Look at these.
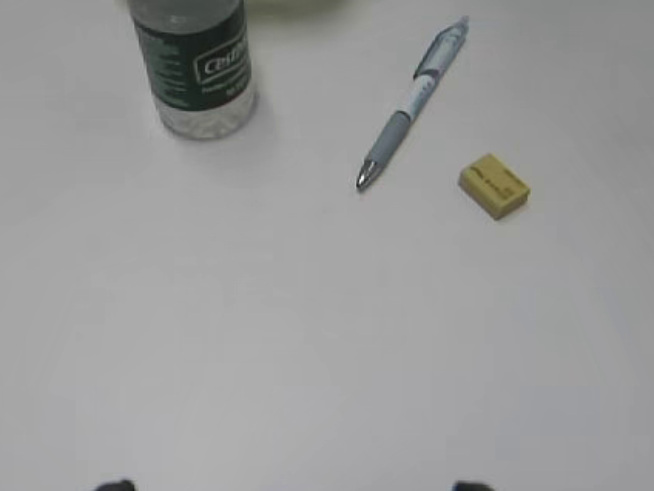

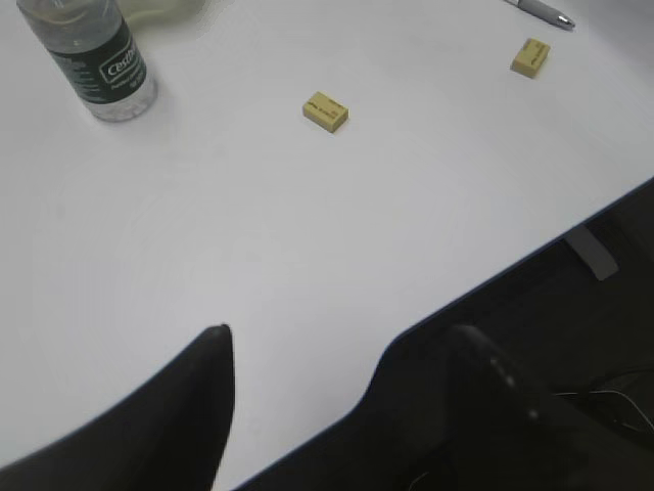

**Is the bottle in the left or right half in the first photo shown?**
left

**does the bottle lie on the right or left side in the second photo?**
left

